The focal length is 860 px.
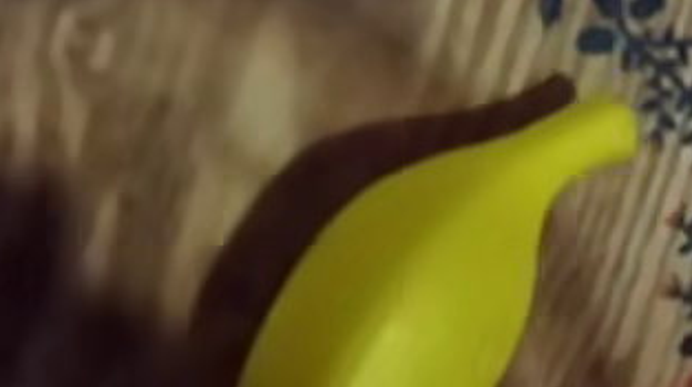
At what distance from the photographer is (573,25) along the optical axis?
14.3 centimetres

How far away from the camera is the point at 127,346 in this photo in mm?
135

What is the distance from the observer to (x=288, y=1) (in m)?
0.13

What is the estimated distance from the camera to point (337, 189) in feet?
0.46

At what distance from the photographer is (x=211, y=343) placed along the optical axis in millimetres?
138

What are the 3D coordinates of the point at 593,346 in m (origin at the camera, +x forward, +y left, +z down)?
(0.157, -0.048, 0.029)

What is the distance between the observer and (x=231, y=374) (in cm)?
14.0

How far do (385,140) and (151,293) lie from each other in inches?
1.78

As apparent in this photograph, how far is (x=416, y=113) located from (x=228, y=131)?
31 mm

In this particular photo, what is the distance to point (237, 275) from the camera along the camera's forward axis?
13.8 centimetres

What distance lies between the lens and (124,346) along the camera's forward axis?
0.14 metres

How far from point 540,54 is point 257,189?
0.05 metres

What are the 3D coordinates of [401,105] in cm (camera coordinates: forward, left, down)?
(13.9, -0.9, -1.4)

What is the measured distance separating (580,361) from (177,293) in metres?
0.08

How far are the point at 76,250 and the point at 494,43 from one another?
0.250ft

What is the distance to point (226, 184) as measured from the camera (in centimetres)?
13.4

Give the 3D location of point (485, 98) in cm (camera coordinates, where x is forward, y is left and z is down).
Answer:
(14.2, -2.3, -1.6)
